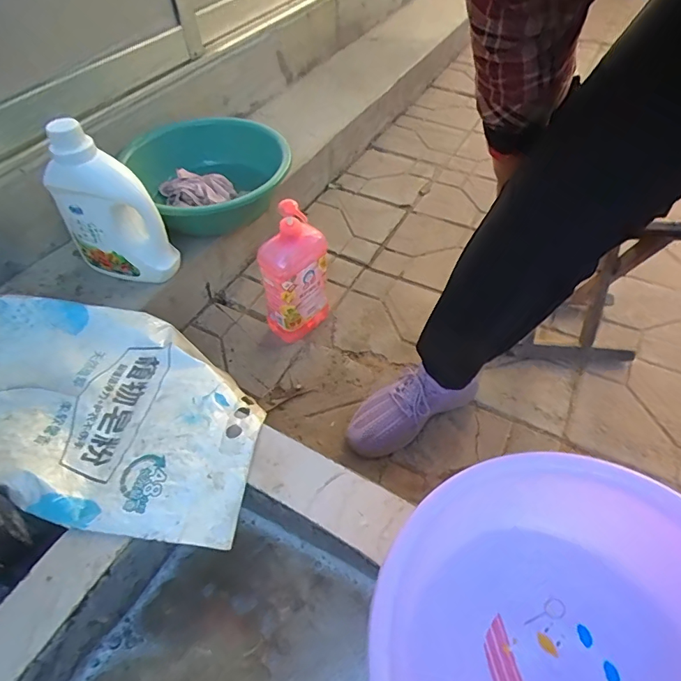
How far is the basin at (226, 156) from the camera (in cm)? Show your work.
Endpoints: (117, 158), (291, 157)
Real size ≈ 35.9 cm
Size in the image = √((291 − 117)² + (158 − 157)²) = 174 px
Focal length ≈ 450 px
Distance from the camera = focal length × real size / size in the image = 450 × 35.9 / 174 = 92.8 cm
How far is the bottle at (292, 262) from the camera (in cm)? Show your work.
Endpoints: (289, 198), (293, 342)
Real size ≈ 25.6 cm
Size in the image = √((293 − 289)² + (342 − 198)²) = 144 px
Distance from the camera = focal length × real size / size in the image = 450 × 25.6 / 144 = 80.0 cm
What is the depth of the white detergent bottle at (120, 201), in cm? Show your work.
Endpoints: (59, 118), (145, 283)
Real size ≈ 30.0 cm
Size in the image = √((145 − 59)² + (283 − 118)²) = 186 px
Distance from the camera = focal length × real size / size in the image = 450 × 30.0 / 186 = 72.6 cm
